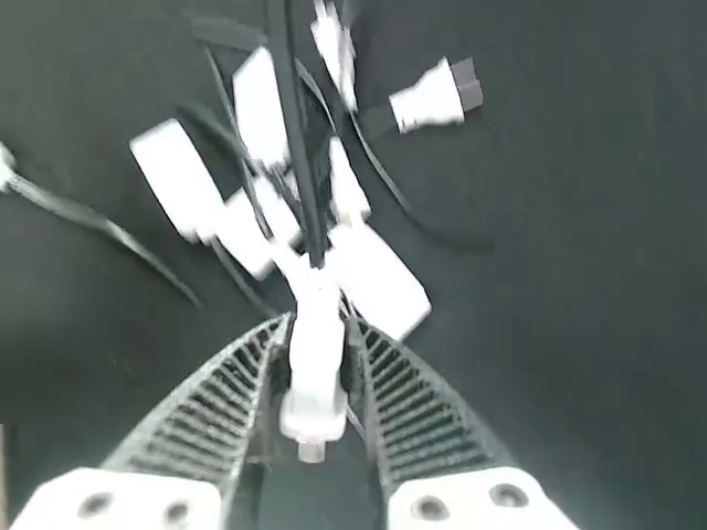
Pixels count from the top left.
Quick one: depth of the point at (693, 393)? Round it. about 0.27 metres
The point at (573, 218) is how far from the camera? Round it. about 0.29 metres
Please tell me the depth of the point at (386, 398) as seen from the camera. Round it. about 0.10 metres
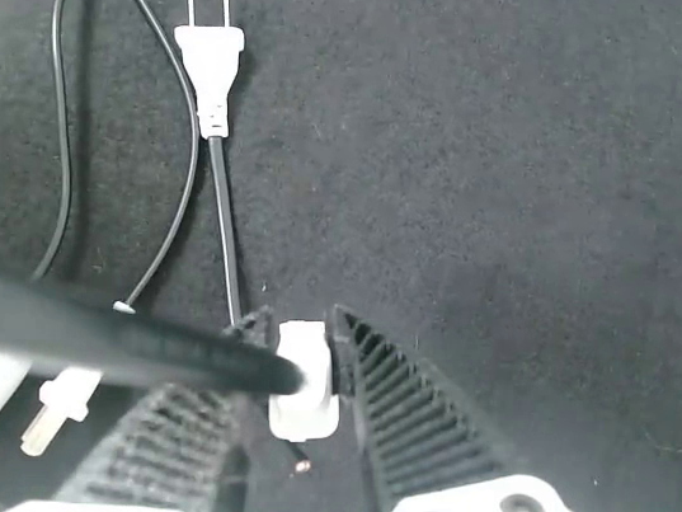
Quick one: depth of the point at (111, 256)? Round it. about 0.20 metres
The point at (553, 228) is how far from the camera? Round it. about 0.21 metres
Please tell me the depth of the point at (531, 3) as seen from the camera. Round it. about 0.22 metres
